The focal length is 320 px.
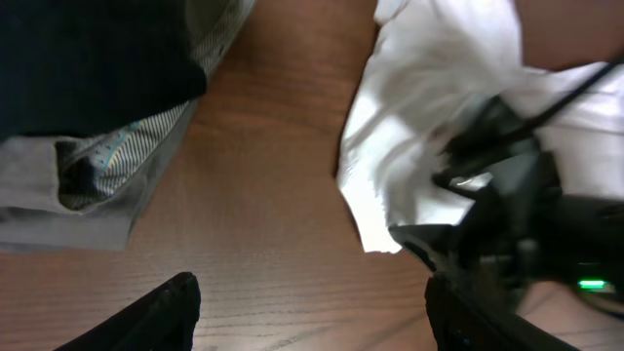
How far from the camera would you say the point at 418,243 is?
0.236 meters

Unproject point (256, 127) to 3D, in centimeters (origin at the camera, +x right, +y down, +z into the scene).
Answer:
(-5.3, -4.5, 29.1)

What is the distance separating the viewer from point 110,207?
0.620ft

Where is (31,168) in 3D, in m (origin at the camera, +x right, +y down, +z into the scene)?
(-0.144, -0.004, 0.159)

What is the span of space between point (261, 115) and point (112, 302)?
197 millimetres

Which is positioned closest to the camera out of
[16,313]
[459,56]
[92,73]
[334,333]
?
[92,73]

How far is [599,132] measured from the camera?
1.379 feet

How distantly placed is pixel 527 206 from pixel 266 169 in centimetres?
20.1

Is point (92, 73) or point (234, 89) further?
point (234, 89)

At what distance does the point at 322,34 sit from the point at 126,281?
0.930ft

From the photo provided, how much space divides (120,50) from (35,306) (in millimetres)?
205

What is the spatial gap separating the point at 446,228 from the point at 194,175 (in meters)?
0.204

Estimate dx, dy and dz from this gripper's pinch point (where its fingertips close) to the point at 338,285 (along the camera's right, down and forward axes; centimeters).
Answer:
(2.4, 7.1, 20.9)

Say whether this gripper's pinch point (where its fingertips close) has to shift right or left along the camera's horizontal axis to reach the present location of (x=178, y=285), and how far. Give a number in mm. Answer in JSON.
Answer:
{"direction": "left", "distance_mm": 34}

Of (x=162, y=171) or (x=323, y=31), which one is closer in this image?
(x=162, y=171)

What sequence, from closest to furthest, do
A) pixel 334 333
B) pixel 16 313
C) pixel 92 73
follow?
pixel 92 73 < pixel 16 313 < pixel 334 333

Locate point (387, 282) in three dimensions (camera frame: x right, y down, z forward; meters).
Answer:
(0.074, 0.107, 0.319)

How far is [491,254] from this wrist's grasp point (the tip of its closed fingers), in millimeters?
142

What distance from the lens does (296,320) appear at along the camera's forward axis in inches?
11.45

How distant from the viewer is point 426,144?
12.52 inches

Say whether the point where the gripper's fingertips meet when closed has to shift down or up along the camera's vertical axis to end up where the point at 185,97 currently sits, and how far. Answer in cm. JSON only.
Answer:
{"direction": "up", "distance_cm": 8.4}

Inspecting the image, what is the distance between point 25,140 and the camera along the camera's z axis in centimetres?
16.1

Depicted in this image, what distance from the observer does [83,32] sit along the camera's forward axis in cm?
16.6

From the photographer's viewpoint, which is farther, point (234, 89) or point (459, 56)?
point (459, 56)

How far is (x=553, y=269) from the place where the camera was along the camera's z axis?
0.578 ft

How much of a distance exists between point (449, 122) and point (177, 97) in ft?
0.848

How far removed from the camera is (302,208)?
29.8cm
